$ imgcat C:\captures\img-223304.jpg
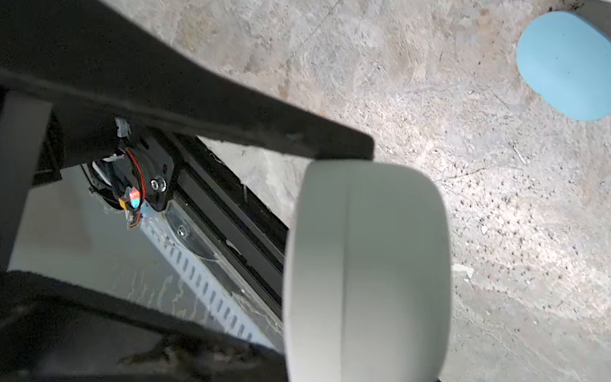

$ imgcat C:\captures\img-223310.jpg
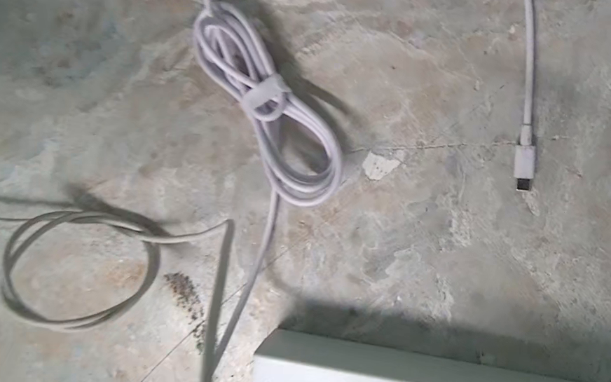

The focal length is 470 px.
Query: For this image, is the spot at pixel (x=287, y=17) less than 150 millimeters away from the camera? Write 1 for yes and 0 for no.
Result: 0
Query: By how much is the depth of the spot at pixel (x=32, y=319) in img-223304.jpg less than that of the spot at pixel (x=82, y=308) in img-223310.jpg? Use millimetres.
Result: 222 millimeters
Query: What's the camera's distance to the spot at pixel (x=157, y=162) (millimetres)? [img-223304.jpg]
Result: approx. 497 millimeters
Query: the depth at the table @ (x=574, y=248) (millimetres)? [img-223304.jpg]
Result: approx. 260 millimeters
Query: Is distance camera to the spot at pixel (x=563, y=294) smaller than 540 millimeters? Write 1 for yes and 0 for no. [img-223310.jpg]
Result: 1
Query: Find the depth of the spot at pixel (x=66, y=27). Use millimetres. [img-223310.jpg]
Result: approx. 312 millimeters
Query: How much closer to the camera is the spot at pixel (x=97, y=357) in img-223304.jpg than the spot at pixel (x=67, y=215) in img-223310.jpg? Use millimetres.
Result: 205 millimeters
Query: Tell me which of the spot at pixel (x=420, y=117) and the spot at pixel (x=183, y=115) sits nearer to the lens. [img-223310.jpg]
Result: the spot at pixel (x=420, y=117)
